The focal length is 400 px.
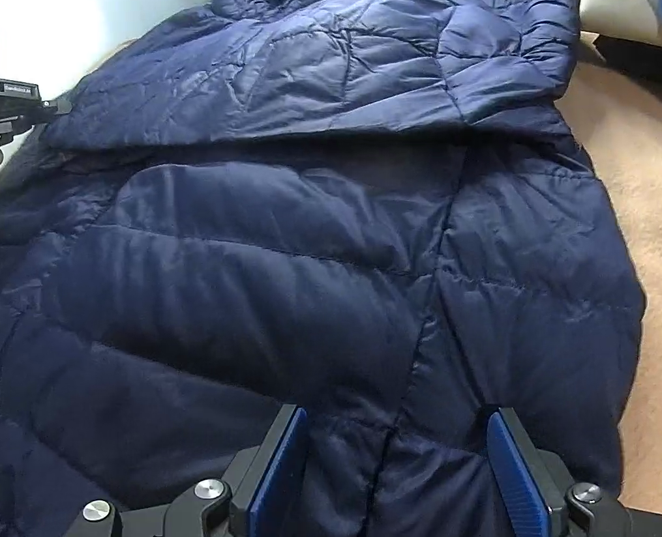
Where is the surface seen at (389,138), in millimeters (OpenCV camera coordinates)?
(23, -55, 165)

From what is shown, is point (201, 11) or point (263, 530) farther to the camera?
point (201, 11)

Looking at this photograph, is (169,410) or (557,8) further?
(557,8)

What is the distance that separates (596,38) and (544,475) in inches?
12.01

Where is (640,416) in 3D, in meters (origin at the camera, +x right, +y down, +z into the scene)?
(0.097, 0.046, 0.094)

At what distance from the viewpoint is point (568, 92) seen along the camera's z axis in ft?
0.649

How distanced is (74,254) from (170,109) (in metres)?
0.113

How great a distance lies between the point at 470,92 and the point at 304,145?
0.080 metres

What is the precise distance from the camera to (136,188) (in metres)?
0.195

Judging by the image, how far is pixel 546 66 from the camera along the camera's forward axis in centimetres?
17.1

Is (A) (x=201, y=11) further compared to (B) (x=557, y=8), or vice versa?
(A) (x=201, y=11)

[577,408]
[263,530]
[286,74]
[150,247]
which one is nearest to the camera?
[263,530]

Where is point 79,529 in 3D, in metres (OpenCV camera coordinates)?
(-0.055, 0.051, 0.059)

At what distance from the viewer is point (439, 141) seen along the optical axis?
15.9cm

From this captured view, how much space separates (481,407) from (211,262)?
110mm

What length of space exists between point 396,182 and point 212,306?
0.271 ft

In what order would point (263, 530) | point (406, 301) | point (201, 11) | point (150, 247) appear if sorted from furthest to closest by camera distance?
point (201, 11) → point (150, 247) → point (406, 301) → point (263, 530)

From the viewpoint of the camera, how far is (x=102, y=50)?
1.735 feet

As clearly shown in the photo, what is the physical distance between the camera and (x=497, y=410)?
98mm

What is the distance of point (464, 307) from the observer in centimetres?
11.7

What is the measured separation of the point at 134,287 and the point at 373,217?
0.103m

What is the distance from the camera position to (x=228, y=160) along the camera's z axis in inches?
7.30

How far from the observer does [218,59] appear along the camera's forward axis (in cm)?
27.1
